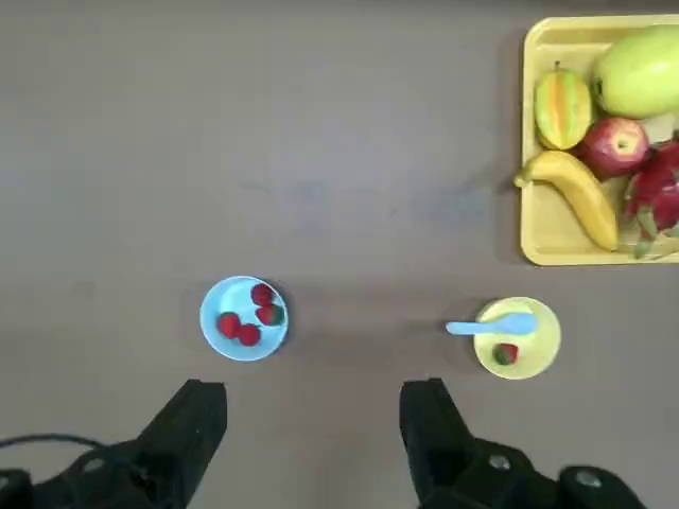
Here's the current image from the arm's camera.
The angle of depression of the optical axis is 85°.
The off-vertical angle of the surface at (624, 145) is 83°.
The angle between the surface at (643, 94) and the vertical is 43°.
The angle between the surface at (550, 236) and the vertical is 88°.
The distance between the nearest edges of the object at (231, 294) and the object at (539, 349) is 0.263 m.
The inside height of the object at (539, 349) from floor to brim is 0.042 m.
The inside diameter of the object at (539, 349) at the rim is 0.107 m.
